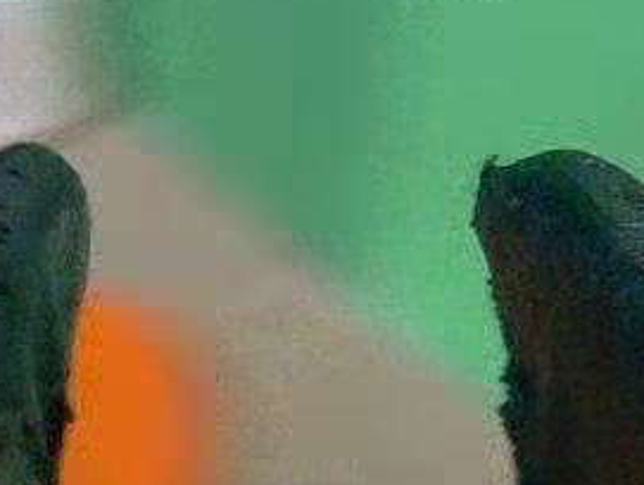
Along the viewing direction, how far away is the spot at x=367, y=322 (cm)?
40.2 cm or so.
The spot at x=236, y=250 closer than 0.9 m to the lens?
Yep.
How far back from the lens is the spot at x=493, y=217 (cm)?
I'd estimate 9.9 cm.
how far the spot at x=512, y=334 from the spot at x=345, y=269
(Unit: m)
roughly 0.299 m
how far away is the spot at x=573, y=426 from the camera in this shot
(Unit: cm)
Estimated at 8.4 cm.
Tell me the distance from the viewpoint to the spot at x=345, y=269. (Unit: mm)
Approximately 395 mm.
